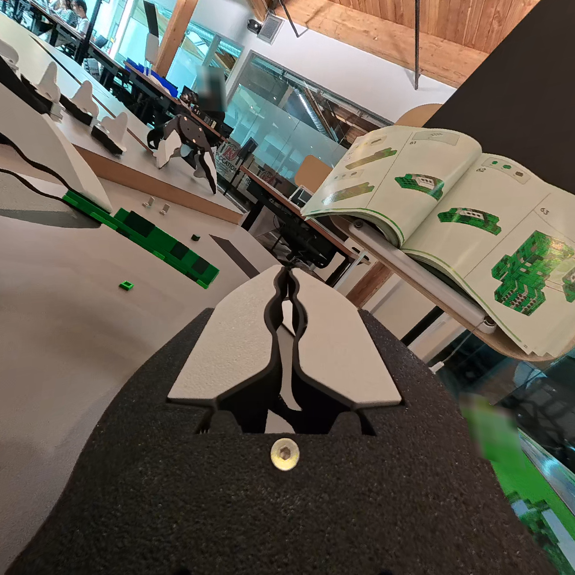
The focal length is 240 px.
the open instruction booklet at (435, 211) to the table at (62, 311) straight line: 39 cm
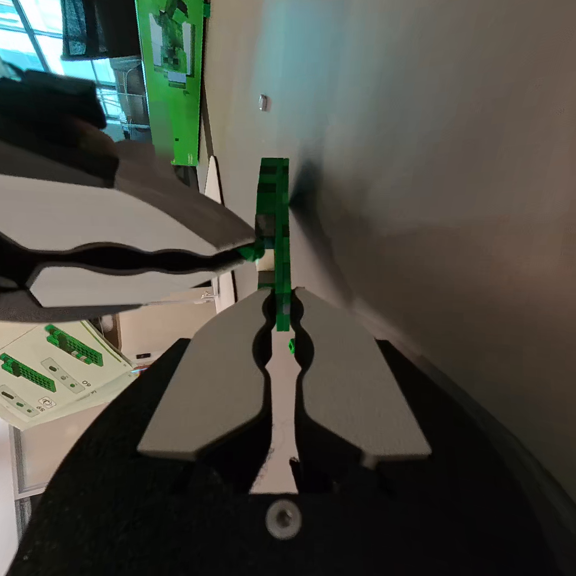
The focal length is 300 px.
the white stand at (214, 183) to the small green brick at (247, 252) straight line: 34 cm
